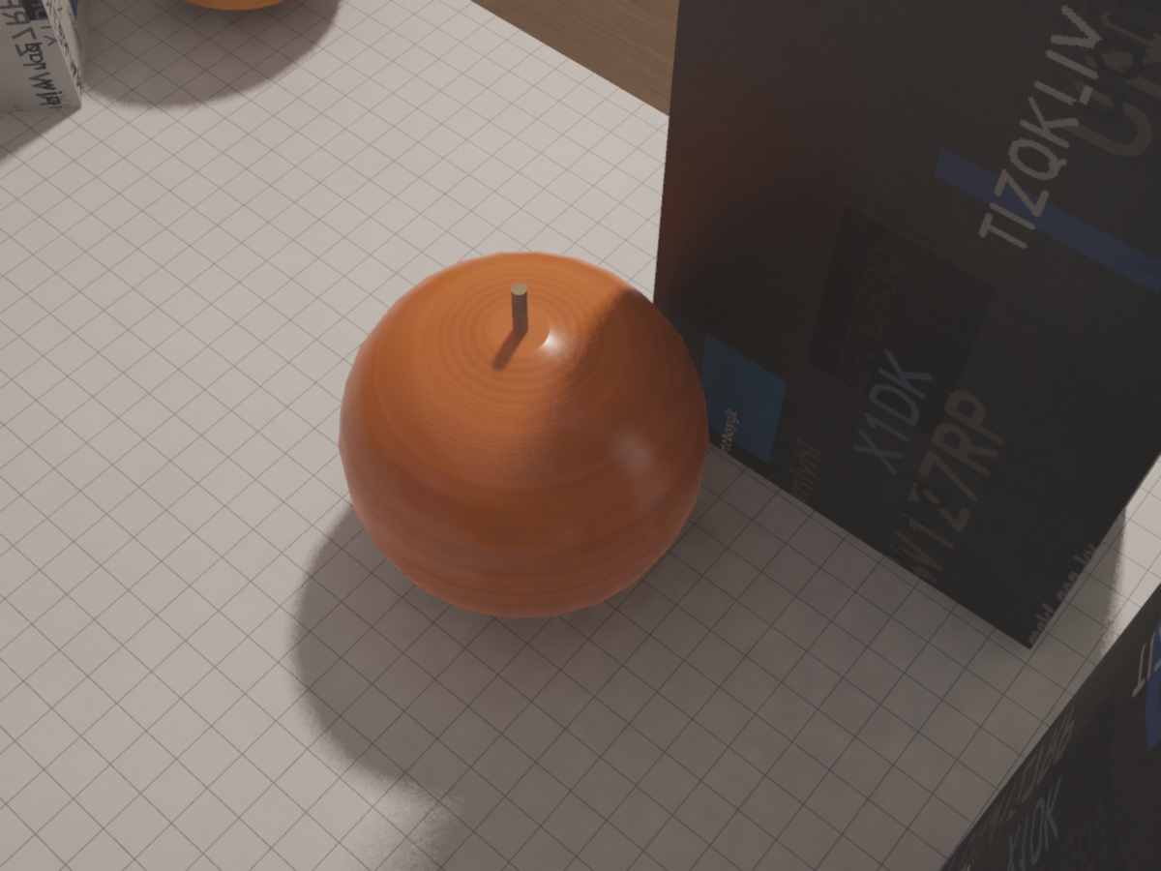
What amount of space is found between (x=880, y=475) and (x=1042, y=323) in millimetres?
57

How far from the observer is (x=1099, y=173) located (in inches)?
6.90

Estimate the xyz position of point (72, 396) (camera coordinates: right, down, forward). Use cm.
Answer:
(-10.5, -0.8, 28.7)

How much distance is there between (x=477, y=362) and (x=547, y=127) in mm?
128

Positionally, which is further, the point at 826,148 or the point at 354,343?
the point at 354,343

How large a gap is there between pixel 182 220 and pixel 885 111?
7.07 inches

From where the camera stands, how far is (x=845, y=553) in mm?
268

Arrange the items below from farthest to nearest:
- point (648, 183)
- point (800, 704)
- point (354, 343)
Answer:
point (648, 183) → point (354, 343) → point (800, 704)

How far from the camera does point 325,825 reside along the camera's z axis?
0.780 ft

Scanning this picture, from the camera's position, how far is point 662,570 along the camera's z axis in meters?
0.27

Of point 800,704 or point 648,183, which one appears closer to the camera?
point 800,704

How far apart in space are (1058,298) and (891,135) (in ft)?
0.11

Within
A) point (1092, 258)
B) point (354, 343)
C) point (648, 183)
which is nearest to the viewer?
point (1092, 258)

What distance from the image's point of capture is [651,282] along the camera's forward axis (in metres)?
0.30

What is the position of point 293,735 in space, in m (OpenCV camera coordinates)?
(-0.051, 0.053, 0.247)

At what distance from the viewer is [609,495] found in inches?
8.65

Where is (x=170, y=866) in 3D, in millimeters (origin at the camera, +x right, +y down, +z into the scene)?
(-69, 72, 234)

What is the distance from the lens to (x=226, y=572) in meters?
0.26

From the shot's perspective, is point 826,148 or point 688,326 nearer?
point 826,148

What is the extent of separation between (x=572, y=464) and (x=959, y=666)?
0.293 feet

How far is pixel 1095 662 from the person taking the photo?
256 millimetres

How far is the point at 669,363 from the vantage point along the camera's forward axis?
0.23 metres

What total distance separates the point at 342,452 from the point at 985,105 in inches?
4.64
